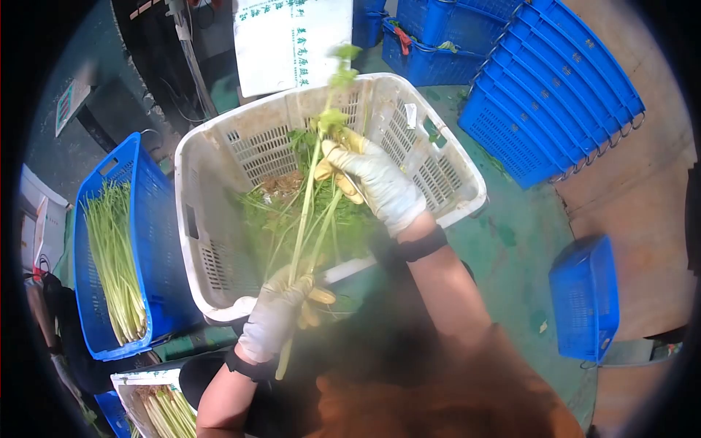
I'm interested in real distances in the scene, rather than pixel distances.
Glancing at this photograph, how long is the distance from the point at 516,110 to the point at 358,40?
919mm

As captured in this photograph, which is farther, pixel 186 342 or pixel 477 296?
pixel 186 342

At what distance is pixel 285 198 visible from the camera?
30.38 inches

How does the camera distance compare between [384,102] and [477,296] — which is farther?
[384,102]

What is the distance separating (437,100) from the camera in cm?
108.4

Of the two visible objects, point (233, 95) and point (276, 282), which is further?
point (233, 95)

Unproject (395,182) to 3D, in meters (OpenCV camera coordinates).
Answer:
(0.035, -0.041, 0.239)

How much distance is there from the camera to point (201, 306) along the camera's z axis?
0.311 meters

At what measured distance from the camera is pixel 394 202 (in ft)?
0.805

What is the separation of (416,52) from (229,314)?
125.1cm

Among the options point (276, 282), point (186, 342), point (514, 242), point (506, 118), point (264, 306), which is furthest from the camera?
point (514, 242)

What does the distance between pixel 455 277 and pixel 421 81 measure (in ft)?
3.833

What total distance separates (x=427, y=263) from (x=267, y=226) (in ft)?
2.020

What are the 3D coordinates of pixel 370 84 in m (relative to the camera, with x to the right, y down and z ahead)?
(0.021, -0.399, 0.574)

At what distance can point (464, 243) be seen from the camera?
2.763 feet

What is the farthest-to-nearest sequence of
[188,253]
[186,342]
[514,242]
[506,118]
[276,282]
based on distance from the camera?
1. [514,242]
2. [506,118]
3. [186,342]
4. [188,253]
5. [276,282]

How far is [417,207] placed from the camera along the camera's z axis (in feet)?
0.818

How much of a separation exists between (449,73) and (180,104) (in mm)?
1482

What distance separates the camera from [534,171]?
86.4 centimetres

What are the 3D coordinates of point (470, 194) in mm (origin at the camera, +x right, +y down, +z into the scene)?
(265, -63, 506)

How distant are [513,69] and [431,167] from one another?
2.009ft

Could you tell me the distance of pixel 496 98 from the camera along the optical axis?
75.4cm

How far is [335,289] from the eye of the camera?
706 mm
